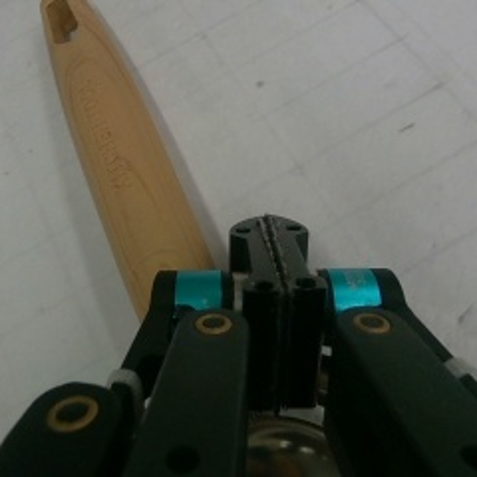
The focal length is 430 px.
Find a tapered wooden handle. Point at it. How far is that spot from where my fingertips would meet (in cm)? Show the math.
Where the fingertips would meet: pixel (254, 263), depth: about 11.2 cm
Tapered wooden handle: pixel (158, 243), depth: about 9.9 cm
Ahead = object depth - fingertip depth = 9.9 - 11.2 = -1.3 cm
Right of the fingertips: about -2.3 cm
Down from the fingertips: about -0.5 cm
Distance = sqrt(ahead^2 + right^2 + down^2) = sqrt((-1.3)^2 + (-2.3)^2 + (-0.5)^2) = 2.7 cm
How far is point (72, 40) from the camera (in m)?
0.14
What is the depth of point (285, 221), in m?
0.09
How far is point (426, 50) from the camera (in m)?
0.13
